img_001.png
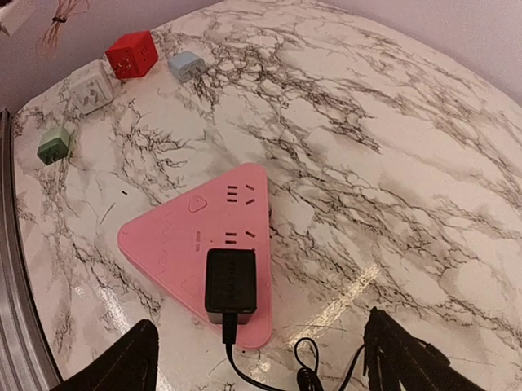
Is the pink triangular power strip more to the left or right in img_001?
Left
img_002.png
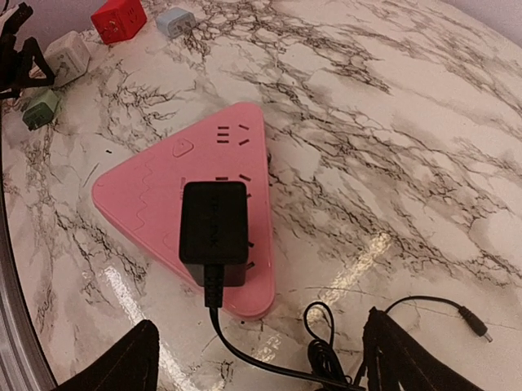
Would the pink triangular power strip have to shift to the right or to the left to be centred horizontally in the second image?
Right
